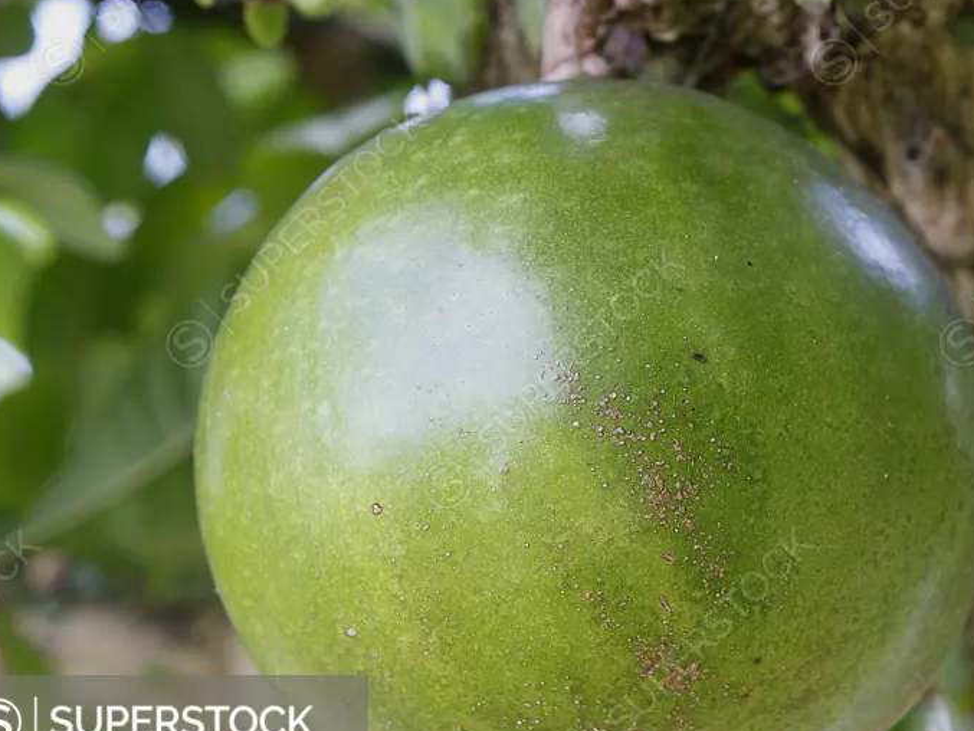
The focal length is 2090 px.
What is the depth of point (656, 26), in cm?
54.4
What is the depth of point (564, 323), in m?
0.467
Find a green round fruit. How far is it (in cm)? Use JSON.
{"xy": [597, 459], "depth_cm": 46.2}
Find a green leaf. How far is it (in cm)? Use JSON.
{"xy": [121, 438], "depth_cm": 72.6}
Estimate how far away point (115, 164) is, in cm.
80.5
